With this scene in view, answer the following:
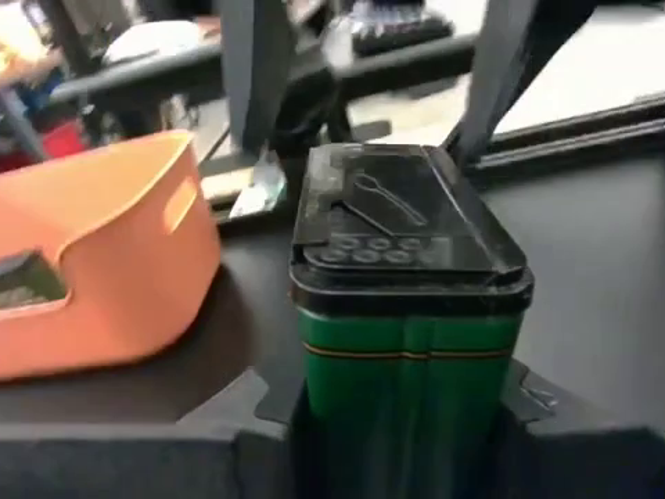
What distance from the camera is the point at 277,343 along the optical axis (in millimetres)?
321

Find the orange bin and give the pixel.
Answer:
[56, 283]

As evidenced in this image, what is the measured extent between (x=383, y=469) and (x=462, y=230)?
0.127 feet

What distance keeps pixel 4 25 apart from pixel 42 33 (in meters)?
0.36

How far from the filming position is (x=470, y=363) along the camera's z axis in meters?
0.06

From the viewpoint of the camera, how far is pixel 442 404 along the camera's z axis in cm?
6.3

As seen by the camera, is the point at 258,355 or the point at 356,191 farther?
the point at 258,355

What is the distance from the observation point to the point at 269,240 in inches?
17.48

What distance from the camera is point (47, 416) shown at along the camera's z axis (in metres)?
0.32

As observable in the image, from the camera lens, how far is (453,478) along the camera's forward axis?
70mm

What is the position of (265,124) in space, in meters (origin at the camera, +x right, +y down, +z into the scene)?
(-0.020, -0.037, 0.135)

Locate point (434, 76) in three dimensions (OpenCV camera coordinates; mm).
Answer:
(162, -274, 714)

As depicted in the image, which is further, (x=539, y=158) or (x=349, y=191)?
(x=539, y=158)

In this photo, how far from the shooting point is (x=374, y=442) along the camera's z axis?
2.63 inches

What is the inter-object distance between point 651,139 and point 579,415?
44.1cm

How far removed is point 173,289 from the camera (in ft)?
1.09

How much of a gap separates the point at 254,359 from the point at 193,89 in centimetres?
63.6

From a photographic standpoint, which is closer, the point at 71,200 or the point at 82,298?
the point at 82,298
